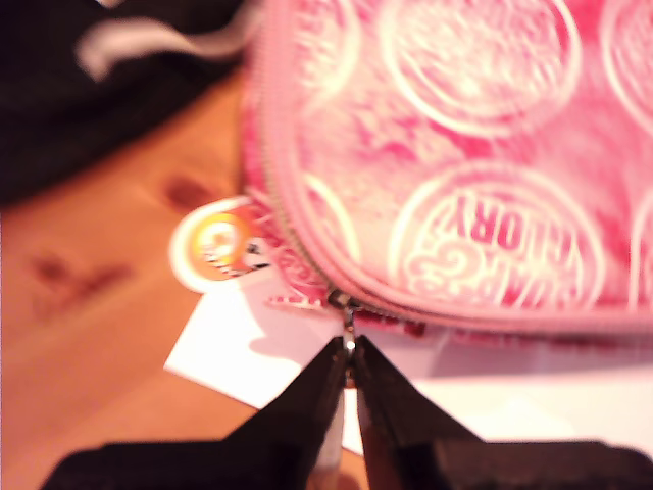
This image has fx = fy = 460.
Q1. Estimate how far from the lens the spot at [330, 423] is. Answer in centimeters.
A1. The camera is 9.9 cm from the spot at [330, 423].

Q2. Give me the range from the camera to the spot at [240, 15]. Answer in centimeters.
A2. Its depth is about 24.0 cm.

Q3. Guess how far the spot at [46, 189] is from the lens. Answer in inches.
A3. 8.5 in from the camera.

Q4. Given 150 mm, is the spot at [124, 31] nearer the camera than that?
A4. No.

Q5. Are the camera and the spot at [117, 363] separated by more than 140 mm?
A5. Yes.

